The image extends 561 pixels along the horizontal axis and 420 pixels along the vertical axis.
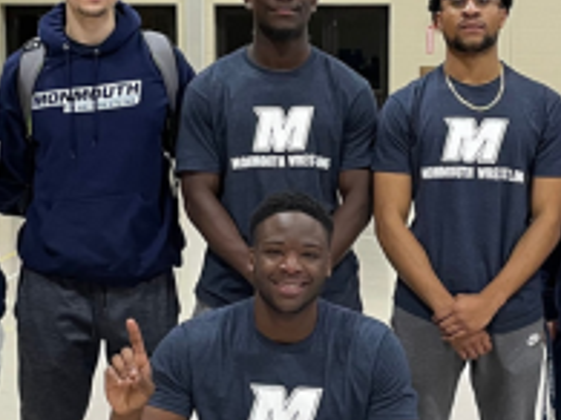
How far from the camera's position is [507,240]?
10.6 ft

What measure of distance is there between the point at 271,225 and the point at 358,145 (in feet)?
2.20

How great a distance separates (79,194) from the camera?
3.22 m

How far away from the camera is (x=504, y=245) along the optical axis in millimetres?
3228

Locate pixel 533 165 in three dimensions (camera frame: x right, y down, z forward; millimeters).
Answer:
(658, -115, 3235)

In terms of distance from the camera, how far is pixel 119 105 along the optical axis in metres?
3.23

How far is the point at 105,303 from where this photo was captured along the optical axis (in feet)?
10.7

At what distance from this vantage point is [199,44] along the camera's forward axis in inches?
705

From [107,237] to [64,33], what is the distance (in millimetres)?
549

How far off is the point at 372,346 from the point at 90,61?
1.10m

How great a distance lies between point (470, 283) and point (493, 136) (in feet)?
1.25

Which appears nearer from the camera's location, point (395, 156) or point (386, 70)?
point (395, 156)

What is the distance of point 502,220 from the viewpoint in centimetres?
321

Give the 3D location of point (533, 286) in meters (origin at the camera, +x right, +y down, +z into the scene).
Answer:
(0.67, 0.20, 3.27)

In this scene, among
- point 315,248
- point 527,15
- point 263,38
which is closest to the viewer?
point 315,248

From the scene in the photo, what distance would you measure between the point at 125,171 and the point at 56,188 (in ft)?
0.61

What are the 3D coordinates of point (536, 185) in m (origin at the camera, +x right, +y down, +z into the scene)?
(0.66, -0.06, 3.23)

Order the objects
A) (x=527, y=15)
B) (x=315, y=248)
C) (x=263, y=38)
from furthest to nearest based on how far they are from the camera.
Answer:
(x=527, y=15) → (x=263, y=38) → (x=315, y=248)

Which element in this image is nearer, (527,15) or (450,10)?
(450,10)

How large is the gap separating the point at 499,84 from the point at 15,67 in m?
1.28

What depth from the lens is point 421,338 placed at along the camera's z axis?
129 inches

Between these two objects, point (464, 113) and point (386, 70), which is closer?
point (464, 113)

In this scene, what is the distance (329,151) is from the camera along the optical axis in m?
3.21
